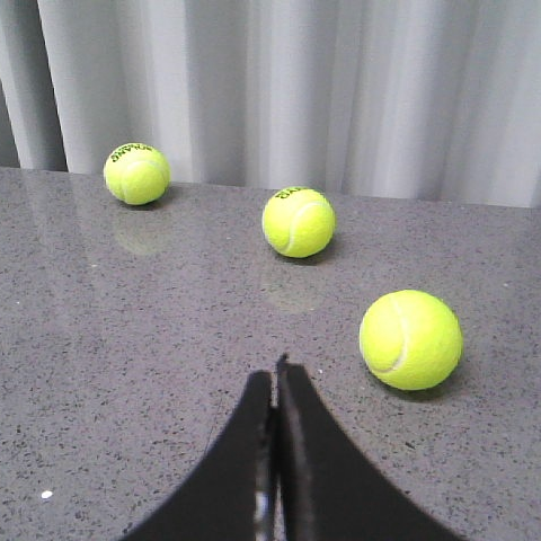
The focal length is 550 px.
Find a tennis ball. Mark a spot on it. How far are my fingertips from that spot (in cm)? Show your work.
Where the fingertips would meet: at (282, 409), depth ≈ 11.7 cm
Tennis ball: at (410, 333), depth ≈ 35.3 cm
Forward = object depth − fingertip depth = 35.3 − 11.7 = 23.6 cm
Right of the fingertips ≈ 8.8 cm
Down from the fingertips ≈ 1.6 cm
Straight-line distance = √(forward² + right² + down²) = √(23.6² + 8.8² + 1.6²) = 25.2 cm
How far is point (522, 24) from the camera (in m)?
0.56
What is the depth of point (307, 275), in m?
0.50
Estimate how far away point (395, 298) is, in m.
0.37
